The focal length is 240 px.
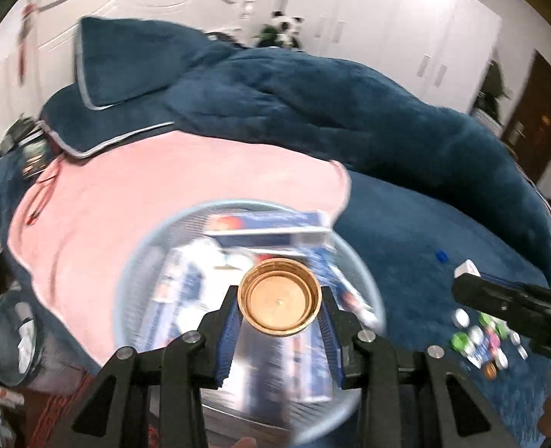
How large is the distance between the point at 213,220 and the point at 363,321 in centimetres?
18.6

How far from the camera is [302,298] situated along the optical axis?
0.392 feet

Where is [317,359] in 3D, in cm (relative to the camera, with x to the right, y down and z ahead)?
(3.3, 10.9, 16.5)

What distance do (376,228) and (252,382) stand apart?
1.197 ft

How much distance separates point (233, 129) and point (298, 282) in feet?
1.734

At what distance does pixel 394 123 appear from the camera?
1.656 ft

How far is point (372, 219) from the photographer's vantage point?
17.50 inches

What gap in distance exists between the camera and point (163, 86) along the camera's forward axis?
0.559m

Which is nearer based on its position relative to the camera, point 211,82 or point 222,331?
point 222,331

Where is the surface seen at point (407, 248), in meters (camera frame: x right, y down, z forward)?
(0.253, 0.044, 0.399)

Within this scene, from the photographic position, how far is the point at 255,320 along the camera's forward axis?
0.369ft

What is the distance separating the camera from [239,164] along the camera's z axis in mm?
479

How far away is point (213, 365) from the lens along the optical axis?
6.6cm

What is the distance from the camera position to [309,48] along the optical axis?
1330 mm

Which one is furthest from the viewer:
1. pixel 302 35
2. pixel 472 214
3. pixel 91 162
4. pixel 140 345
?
pixel 302 35

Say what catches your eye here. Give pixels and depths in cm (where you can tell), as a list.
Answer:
- round mesh basket [368,284]
- gold cap [278,297]: 12.0 cm
- pink sheet [150,193]: 35.0 cm

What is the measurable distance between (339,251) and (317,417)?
0.177 metres

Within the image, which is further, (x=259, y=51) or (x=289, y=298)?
(x=259, y=51)
